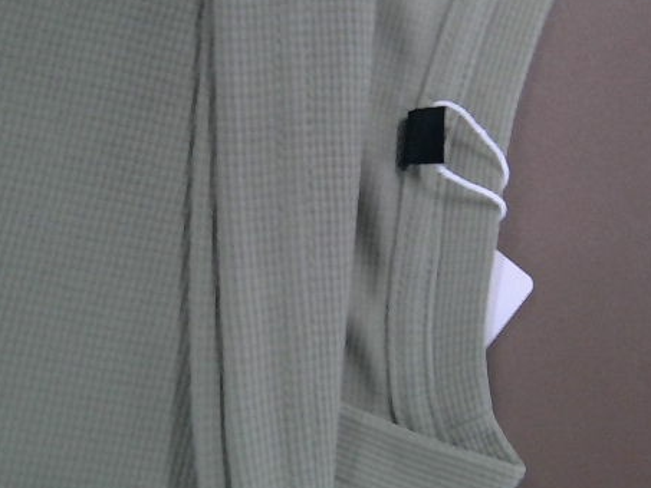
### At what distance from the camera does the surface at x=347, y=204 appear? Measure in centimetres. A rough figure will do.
From where the picture was taken, the surface at x=347, y=204 is about 16 cm away.

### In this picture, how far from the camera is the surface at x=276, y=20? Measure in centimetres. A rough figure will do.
In this image, the depth of the surface at x=276, y=20 is roughly 16 cm.

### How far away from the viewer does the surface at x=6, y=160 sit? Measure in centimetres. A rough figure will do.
The surface at x=6, y=160 has a depth from the camera of 15 cm.

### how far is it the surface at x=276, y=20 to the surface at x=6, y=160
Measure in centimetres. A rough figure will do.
A string stretched from the surface at x=276, y=20 to the surface at x=6, y=160 would measure 7 cm.

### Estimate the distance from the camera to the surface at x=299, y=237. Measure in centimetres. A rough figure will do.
The camera sees the surface at x=299, y=237 at a depth of 16 cm.

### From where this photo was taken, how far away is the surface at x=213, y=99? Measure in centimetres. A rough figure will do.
The surface at x=213, y=99 is at a depth of 16 cm.

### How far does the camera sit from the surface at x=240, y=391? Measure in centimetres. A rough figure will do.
By my estimate, the surface at x=240, y=391 is 15 cm from the camera.

